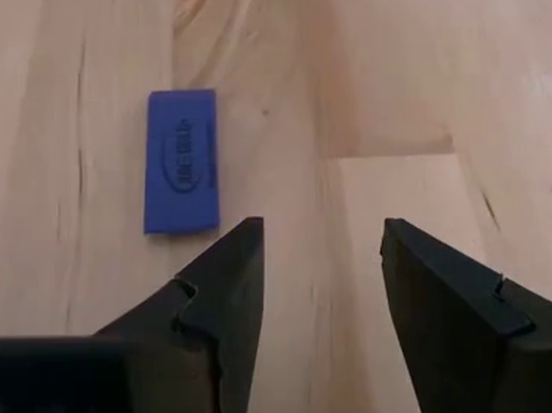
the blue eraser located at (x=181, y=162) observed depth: 14.0 cm
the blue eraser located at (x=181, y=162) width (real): 2.0 cm
